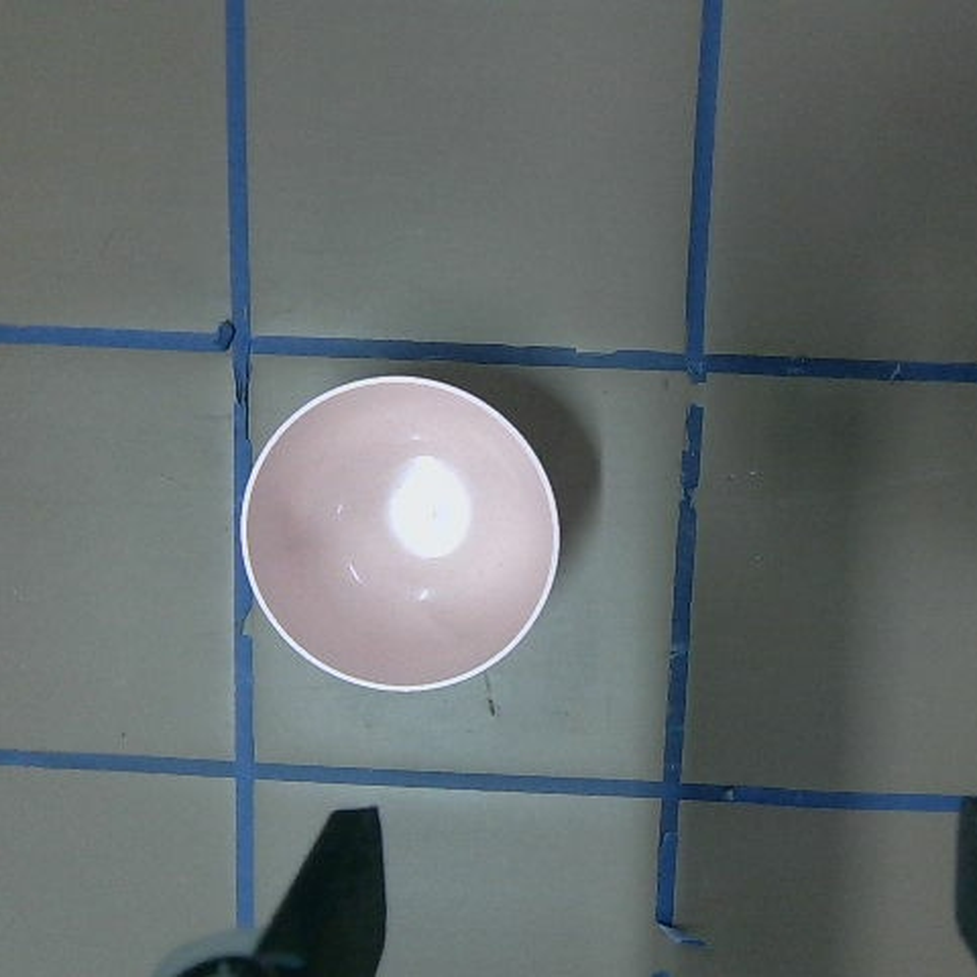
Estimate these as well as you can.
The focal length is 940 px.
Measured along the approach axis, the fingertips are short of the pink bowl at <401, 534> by 34.8 centimeters.
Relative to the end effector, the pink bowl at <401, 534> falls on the left.
